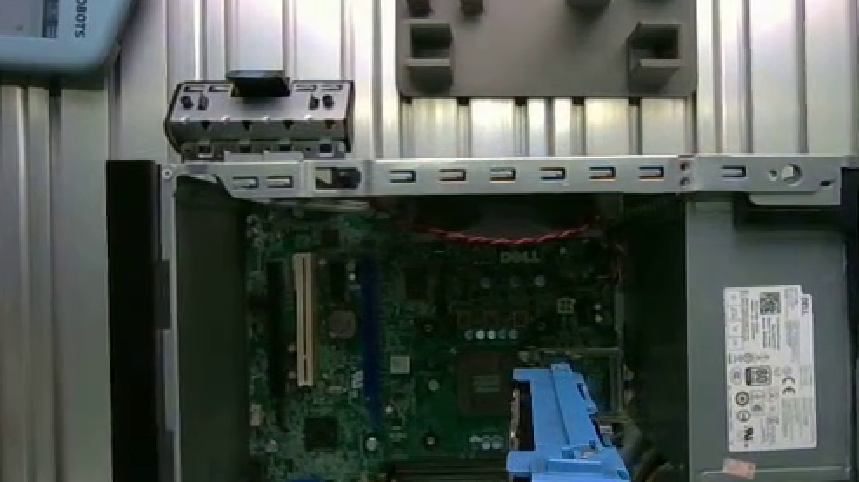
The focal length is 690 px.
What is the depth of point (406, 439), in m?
0.457
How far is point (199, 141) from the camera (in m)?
0.341
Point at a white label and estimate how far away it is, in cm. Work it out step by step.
Position in the image: (774, 366)
Opposite edges: (767, 288), (772, 451)
Span in pixels = √((772 − 767)² + (451 − 288)²) = 163 px
Actual span ≈ 7.7 cm
Distance = focal length × actual span / span in pixels = 690 × 7.7 / 163 = 32.6 cm
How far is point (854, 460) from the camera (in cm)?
32.3
